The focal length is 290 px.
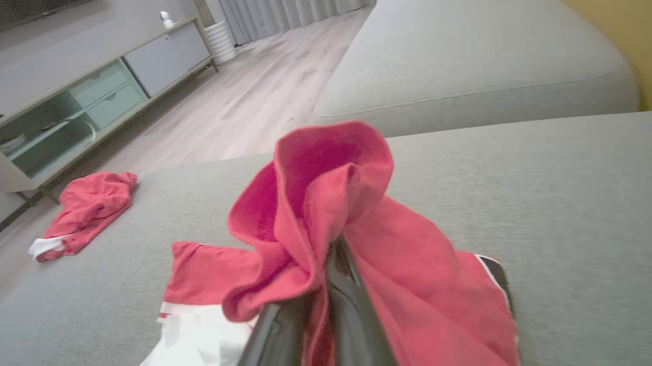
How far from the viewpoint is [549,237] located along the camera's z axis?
0.664ft

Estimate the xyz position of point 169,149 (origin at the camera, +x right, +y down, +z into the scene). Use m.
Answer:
(-0.933, -0.200, 1.731)

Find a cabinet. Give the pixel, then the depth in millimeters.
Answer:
(85, 110), 1829 millimeters

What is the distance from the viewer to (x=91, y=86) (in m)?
1.88

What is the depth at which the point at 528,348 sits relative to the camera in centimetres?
15.4

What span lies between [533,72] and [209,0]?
12.201 ft

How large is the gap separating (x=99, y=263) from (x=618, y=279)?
1.666 feet

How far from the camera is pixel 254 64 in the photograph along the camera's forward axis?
9.201 ft

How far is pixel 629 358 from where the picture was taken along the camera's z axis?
0.450ft

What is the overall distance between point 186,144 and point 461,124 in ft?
5.27

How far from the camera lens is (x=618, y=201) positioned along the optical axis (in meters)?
0.21

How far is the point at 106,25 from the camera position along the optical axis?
2.31 m

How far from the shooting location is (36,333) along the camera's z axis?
0.949 ft

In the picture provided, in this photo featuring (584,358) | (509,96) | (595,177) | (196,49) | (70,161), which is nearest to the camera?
(584,358)

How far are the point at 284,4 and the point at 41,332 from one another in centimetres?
389.4

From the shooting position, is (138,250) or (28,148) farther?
(28,148)

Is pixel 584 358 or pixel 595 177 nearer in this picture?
pixel 584 358

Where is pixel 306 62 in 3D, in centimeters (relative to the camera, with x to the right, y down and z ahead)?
(-15.3, -90.9, 230.9)
